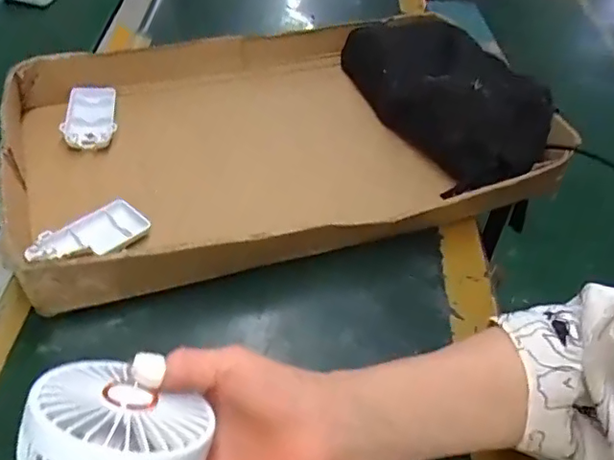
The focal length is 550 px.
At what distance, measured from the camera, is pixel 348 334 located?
427mm

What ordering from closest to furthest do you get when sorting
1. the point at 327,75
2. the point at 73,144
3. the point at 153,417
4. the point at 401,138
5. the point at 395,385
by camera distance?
the point at 153,417
the point at 395,385
the point at 73,144
the point at 401,138
the point at 327,75

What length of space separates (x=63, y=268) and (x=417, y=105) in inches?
15.16

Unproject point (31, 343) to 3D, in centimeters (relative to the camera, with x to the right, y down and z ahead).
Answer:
(-20.6, 8.5, 40.6)

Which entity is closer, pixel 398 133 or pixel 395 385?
pixel 395 385

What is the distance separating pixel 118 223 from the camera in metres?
0.476

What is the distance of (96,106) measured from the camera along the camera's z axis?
1.914 ft

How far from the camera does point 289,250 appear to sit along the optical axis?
44.7cm

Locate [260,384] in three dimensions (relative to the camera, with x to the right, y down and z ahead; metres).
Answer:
(-0.024, 0.080, 0.282)

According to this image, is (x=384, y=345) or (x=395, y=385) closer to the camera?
(x=395, y=385)

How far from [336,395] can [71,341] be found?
8.91 inches

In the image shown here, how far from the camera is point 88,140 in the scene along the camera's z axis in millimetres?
554

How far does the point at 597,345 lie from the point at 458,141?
287 millimetres

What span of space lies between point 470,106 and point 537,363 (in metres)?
0.314

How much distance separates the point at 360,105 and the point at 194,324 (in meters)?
0.326

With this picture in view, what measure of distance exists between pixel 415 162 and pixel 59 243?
359 mm

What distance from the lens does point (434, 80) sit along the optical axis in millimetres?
571

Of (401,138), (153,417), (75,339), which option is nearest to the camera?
(153,417)

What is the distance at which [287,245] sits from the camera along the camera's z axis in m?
0.440

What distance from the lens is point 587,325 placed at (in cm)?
33.2

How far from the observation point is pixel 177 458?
0.782ft

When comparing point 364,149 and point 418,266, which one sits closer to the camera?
point 418,266

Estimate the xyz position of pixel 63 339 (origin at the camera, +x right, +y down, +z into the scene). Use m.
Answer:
(-0.182, 0.082, 0.408)
